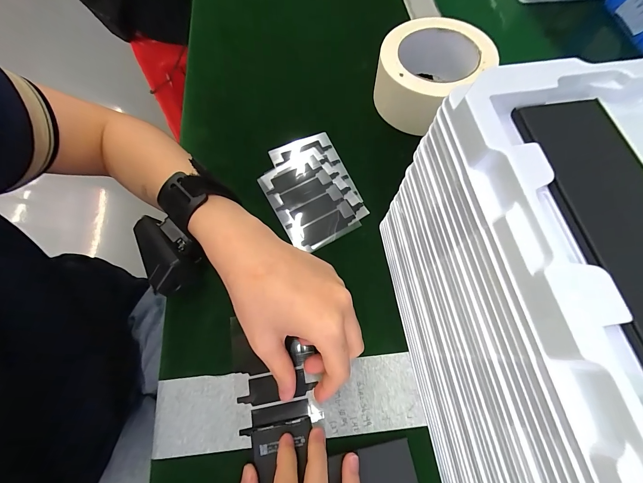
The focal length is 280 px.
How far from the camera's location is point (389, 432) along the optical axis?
198 millimetres

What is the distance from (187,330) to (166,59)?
3.244 feet

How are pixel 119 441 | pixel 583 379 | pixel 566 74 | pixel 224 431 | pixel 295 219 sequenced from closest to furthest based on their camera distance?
pixel 583 379, pixel 566 74, pixel 224 431, pixel 295 219, pixel 119 441

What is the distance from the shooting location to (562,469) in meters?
0.09

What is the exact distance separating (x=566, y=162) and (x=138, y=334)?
0.49m

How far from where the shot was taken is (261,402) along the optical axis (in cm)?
20.6

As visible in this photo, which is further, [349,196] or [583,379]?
[349,196]

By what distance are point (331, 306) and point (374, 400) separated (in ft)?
0.30

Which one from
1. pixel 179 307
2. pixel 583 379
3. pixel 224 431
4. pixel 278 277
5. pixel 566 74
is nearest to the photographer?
pixel 583 379

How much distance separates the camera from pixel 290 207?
262mm

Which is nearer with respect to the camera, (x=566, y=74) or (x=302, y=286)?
(x=566, y=74)

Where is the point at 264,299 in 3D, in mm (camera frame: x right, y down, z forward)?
(-36, 36, 173)

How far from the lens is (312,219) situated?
0.846 feet

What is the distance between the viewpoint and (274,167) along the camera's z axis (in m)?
0.28

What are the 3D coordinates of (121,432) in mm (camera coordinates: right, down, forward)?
(-249, 236, 342)

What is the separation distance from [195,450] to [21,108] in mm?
286

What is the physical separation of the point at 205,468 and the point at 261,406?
2.03 inches

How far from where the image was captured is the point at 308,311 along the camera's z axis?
0.17 m

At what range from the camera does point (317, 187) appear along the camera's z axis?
27.1cm

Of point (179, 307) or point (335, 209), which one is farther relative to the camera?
point (335, 209)

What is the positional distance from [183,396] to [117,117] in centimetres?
25.6

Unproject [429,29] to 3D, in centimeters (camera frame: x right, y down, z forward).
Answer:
(11.2, -22.1, 28.7)
